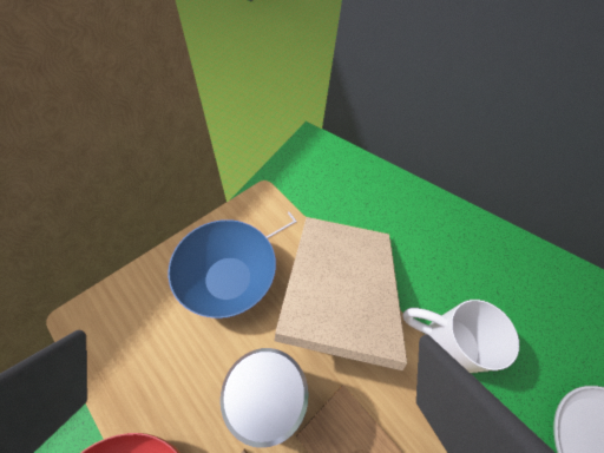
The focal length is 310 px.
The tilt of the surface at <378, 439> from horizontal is 0 deg.
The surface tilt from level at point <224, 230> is 58 deg.
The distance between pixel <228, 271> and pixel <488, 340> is 34 cm.
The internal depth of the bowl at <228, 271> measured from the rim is 5 cm.
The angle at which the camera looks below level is 60 deg.
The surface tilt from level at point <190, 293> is 53 deg.
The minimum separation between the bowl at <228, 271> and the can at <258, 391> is 5 cm.
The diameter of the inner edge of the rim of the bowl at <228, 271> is 13 cm.
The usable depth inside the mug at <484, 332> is 7 cm.
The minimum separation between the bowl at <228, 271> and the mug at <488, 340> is 16 cm.
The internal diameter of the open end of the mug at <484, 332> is 7 cm.
